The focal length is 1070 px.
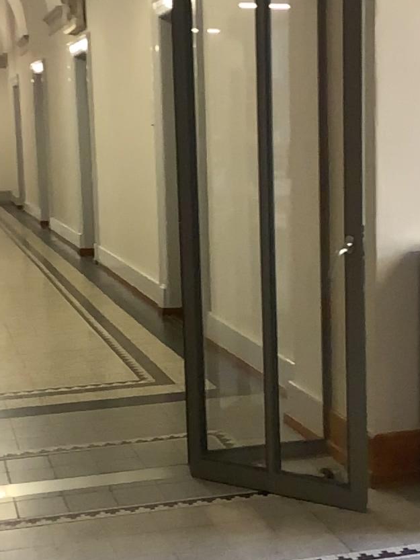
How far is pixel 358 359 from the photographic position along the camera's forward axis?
174 inches

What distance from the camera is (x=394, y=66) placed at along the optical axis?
4.25 m

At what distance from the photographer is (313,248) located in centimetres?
486

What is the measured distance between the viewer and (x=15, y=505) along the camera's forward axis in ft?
14.0

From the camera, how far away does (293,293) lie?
5.01 meters

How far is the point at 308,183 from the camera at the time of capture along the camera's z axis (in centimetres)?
487

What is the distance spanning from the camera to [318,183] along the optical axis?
15.5 feet

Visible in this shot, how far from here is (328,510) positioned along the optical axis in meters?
4.14

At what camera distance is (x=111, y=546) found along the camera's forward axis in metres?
3.85
